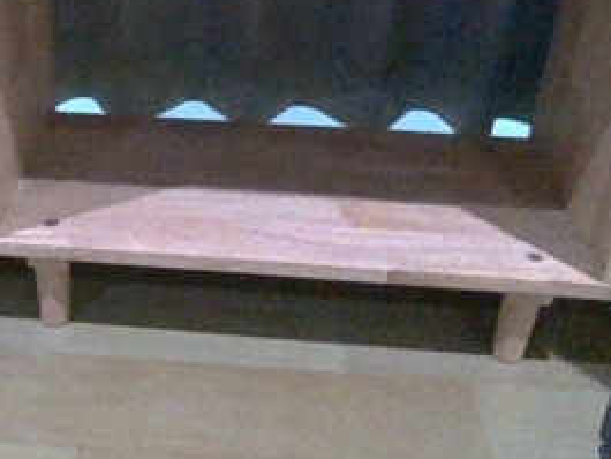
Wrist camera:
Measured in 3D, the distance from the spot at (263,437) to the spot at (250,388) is 6 centimeters.
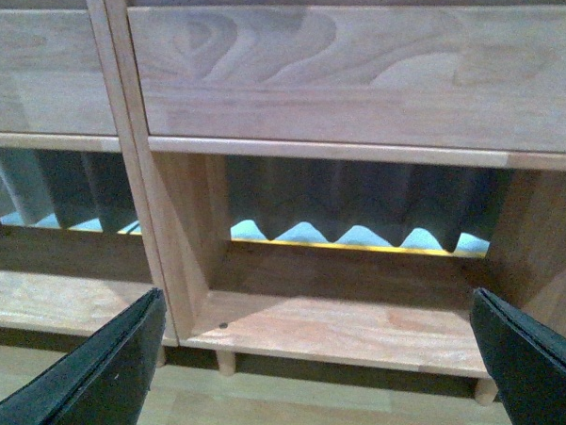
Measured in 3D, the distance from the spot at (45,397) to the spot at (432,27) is 38 centimeters.
